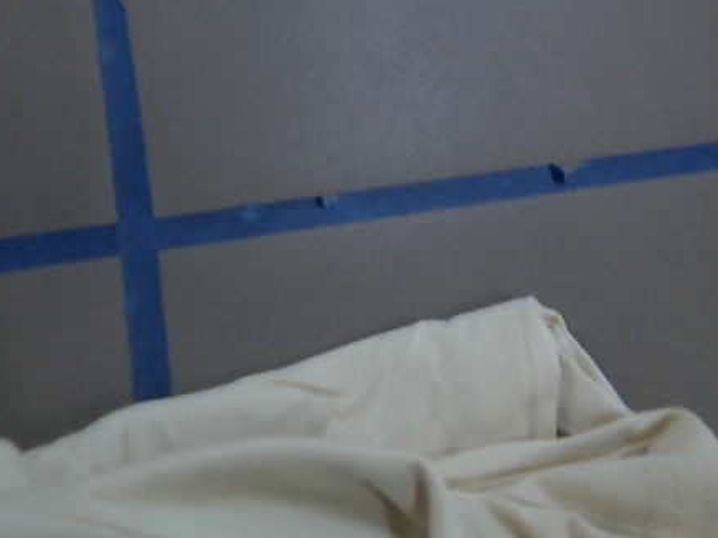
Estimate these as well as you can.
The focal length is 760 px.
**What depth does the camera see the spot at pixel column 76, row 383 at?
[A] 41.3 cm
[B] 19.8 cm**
[B]

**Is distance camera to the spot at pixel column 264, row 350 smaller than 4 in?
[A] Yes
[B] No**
[B]

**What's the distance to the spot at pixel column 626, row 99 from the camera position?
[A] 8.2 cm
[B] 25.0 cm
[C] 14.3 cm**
[B]

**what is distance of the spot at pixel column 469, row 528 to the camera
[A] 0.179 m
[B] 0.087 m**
[A]

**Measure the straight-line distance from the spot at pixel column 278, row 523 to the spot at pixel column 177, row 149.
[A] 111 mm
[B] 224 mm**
[A]

